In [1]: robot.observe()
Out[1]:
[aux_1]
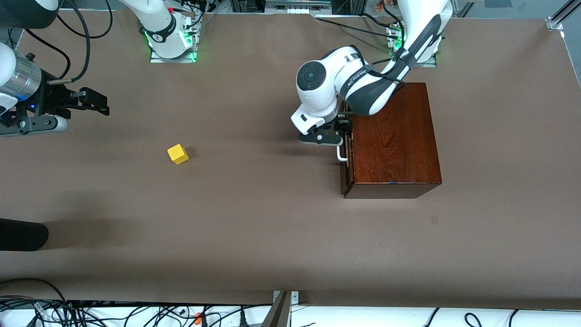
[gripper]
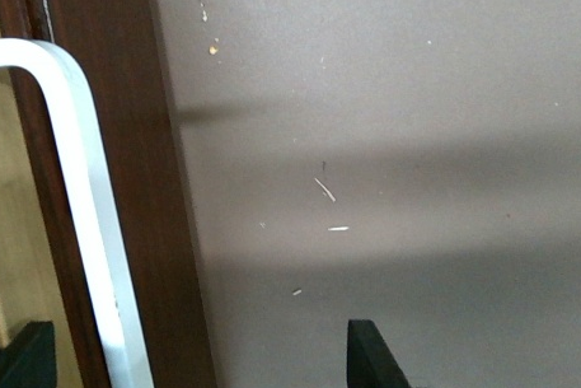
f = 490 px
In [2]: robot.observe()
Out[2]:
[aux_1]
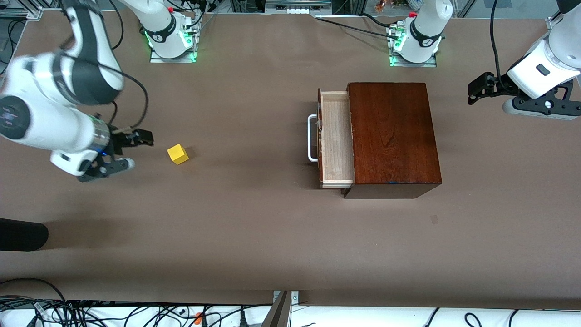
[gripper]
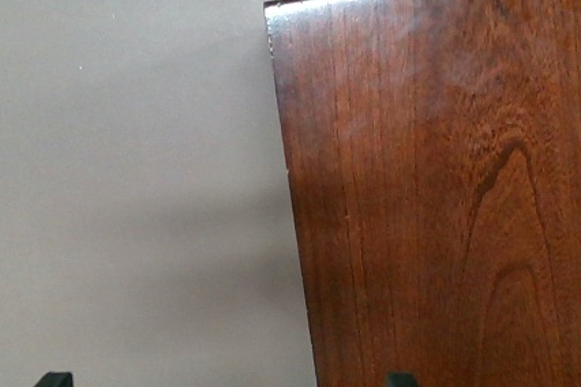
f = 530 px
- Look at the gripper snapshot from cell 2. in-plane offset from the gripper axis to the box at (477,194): right: 16cm, up: 4cm
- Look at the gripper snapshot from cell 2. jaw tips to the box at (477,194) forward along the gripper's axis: 21cm
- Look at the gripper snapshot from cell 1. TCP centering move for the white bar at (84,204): left: 3cm, up: 5cm
